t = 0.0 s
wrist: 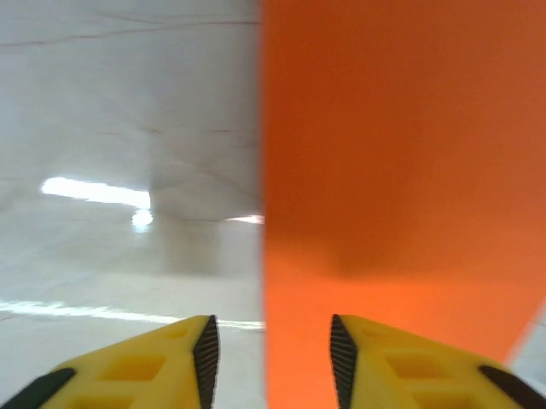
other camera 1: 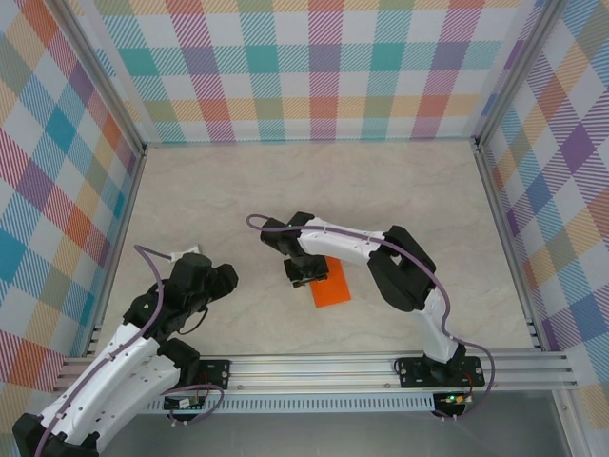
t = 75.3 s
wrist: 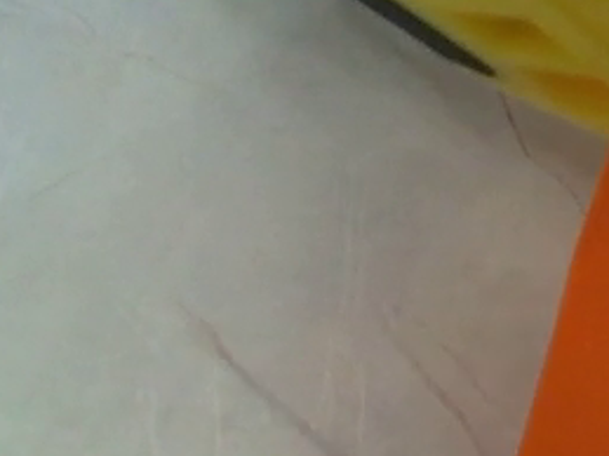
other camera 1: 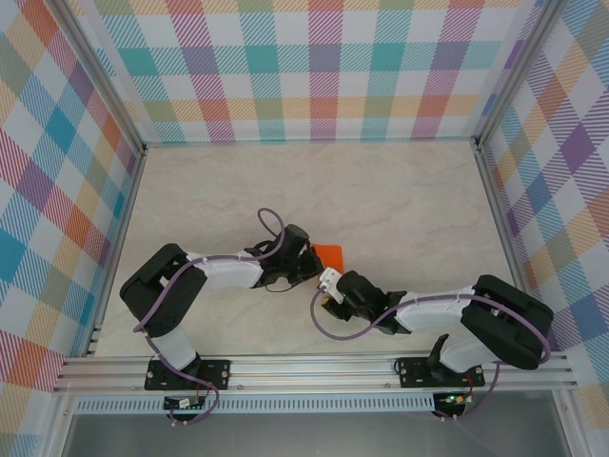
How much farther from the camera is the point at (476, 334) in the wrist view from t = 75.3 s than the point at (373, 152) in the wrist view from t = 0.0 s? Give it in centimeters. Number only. 2.3
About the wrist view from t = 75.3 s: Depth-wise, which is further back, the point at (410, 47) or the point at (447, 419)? point at (410, 47)
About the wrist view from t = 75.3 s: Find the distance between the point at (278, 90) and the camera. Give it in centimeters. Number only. 13.1
